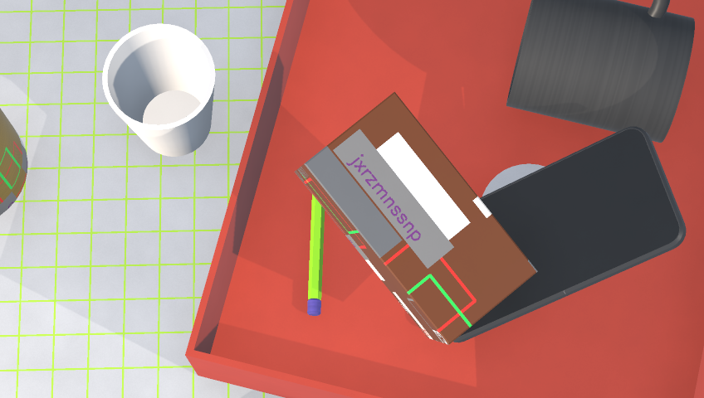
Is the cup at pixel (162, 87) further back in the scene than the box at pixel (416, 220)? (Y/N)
Y
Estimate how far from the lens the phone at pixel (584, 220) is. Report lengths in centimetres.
88.1 centimeters
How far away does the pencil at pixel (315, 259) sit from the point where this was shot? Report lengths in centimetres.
93.1 centimeters
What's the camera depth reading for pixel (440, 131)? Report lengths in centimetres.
96.1 centimeters
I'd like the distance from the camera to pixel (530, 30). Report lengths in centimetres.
89.6 centimeters
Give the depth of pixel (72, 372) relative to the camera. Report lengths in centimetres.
92.3 centimeters
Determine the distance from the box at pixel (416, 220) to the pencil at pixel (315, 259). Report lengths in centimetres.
12.9 centimeters
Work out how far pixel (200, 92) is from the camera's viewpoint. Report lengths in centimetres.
95.0 centimeters
